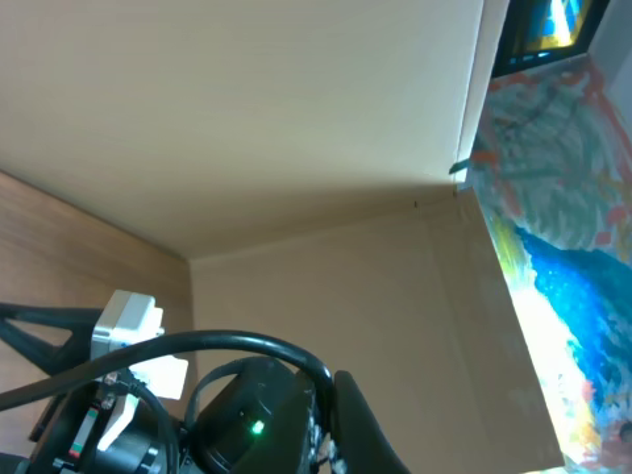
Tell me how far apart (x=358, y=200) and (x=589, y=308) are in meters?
1.885

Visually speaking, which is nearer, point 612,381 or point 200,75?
point 200,75

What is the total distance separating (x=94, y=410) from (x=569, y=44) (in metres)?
3.348

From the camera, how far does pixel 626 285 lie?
2222 mm

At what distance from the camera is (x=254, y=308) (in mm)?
1097

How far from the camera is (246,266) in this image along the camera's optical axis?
113.7 centimetres

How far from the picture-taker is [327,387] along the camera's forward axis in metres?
0.088

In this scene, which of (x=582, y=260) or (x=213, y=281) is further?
(x=582, y=260)

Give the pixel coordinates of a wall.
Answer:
[299,119]

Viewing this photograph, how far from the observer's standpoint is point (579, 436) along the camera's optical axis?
2060 millimetres

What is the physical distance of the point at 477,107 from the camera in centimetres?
75.4

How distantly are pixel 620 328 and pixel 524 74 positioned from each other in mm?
1686

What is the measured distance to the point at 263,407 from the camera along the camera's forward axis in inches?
10.41

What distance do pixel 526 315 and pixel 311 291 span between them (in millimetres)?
1725

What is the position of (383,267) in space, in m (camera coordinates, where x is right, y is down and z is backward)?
(0.167, 0.076, -1.049)

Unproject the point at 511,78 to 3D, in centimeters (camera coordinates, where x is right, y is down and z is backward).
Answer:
(130.1, -105.6, -279.2)

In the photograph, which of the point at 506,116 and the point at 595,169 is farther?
the point at 506,116

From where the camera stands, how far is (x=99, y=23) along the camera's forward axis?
47.2cm
